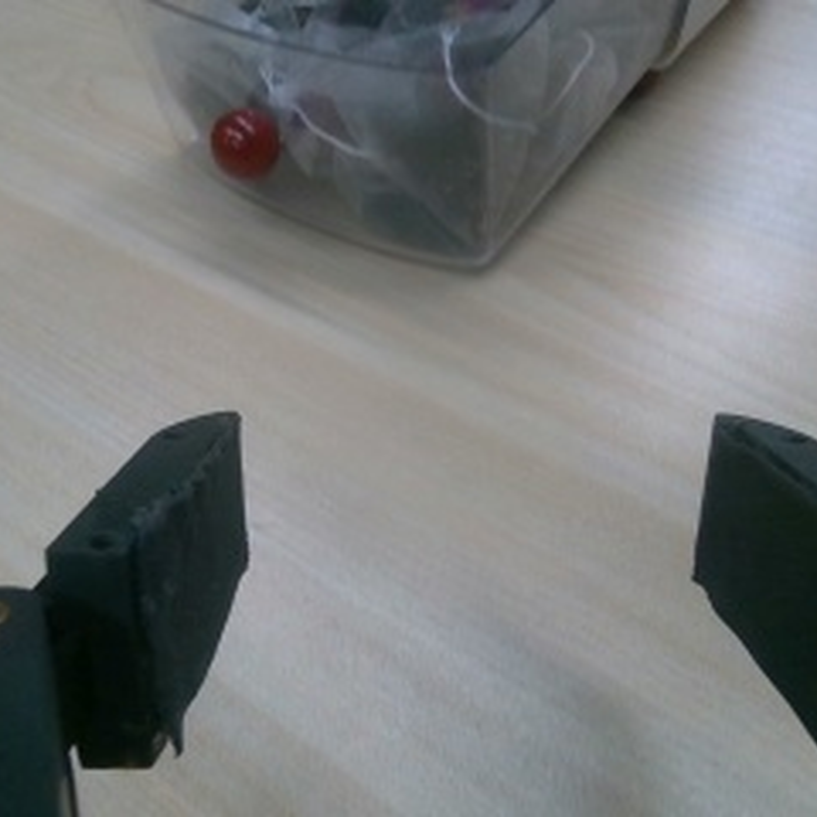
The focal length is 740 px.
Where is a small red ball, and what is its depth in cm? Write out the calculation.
Pixel: (246, 144)
Edges: (212, 144), (280, 144)
Size in the image = 280 - 212 = 68 px
Real size ≈ 1.7 cm
Distance = focal length * real size / size in the image = 740 * 1.7 / 68 = 18.5 cm
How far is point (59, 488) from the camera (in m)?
0.156
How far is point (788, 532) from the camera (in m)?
0.080
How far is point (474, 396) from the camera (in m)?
0.173
